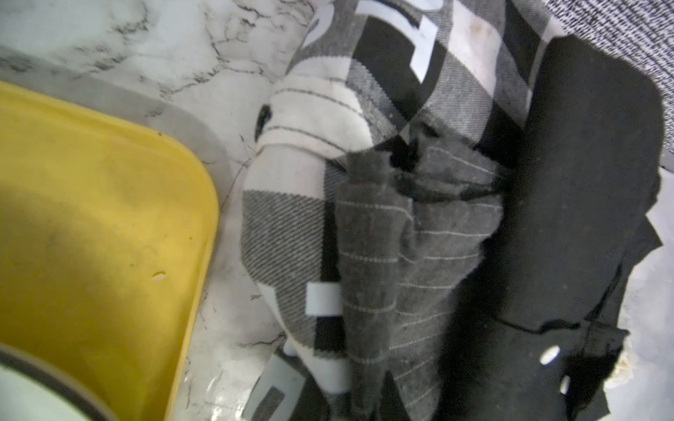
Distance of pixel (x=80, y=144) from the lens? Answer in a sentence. The depth of pixel (x=80, y=144) is 4.2 inches.
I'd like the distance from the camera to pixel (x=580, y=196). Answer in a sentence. Looking through the camera, pixel (x=580, y=196) is about 4.0 inches away.
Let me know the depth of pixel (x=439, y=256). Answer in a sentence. The depth of pixel (x=439, y=256) is 3.3 inches.
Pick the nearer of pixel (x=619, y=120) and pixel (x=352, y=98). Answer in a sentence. Comparing pixel (x=619, y=120) with pixel (x=352, y=98), the nearer to the camera is pixel (x=352, y=98).
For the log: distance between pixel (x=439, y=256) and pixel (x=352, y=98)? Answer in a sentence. Pixel (x=439, y=256) and pixel (x=352, y=98) sit about 2.3 inches from each other.
